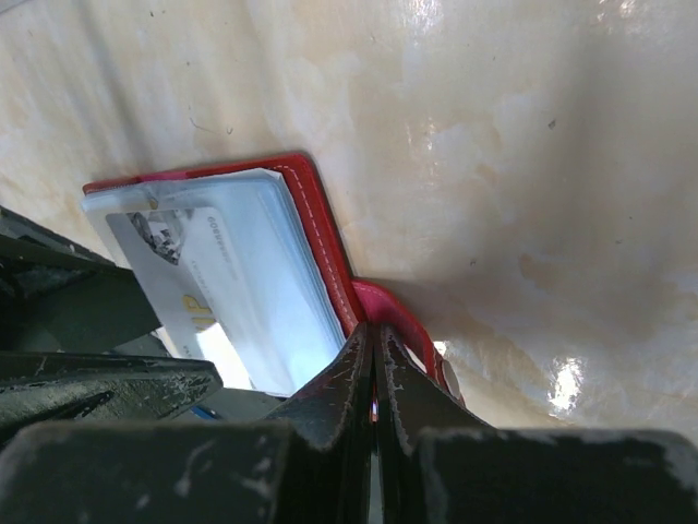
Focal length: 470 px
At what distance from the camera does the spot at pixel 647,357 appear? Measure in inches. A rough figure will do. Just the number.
4
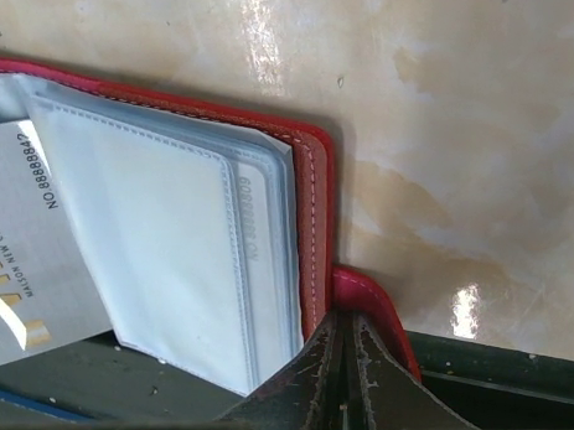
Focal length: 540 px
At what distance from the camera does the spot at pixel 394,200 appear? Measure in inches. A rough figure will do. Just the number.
5
